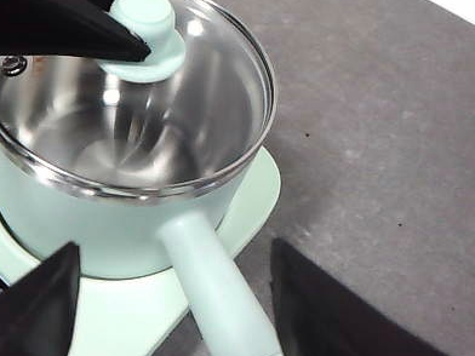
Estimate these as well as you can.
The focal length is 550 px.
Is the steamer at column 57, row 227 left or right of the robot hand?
left
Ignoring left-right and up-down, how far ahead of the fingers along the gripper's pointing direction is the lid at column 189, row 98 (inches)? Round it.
about 9 in
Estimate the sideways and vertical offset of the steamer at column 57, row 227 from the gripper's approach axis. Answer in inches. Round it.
left 2 in, down 3 in
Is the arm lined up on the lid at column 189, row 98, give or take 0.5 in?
no
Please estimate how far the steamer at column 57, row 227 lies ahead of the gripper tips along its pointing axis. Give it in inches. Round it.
about 5 in
